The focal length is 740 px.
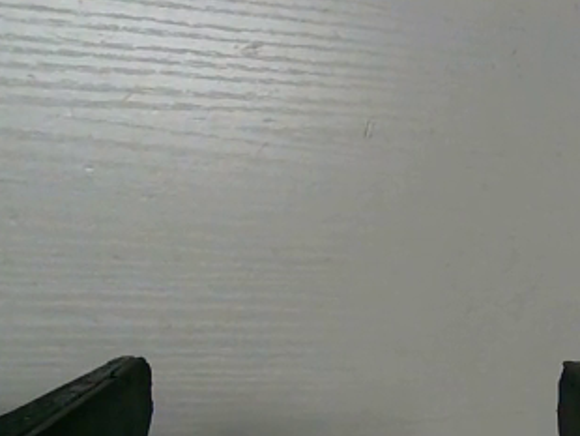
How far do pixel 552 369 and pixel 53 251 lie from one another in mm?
196

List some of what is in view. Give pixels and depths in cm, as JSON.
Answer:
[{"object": "worktop", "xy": [354, 118], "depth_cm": 26.8}]

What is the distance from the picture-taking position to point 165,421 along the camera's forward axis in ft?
0.82

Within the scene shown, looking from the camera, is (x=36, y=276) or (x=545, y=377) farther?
(x=545, y=377)

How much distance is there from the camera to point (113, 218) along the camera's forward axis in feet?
0.80

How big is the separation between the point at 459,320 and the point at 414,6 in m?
0.12

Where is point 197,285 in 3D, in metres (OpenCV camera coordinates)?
(-0.031, 0.023, 0.252)

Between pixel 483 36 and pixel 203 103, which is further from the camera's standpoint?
pixel 483 36

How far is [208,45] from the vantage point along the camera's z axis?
254 millimetres

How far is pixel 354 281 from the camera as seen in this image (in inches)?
10.52

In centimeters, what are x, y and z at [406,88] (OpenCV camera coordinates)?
(4.3, -4.7, 27.3)

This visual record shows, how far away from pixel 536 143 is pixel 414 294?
7.9 cm

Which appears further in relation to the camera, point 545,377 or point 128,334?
point 545,377

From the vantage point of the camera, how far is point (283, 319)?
260mm

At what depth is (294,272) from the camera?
261mm

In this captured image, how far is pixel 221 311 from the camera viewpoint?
10.00 inches

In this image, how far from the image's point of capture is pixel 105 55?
24.5cm

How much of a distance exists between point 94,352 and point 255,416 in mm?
59
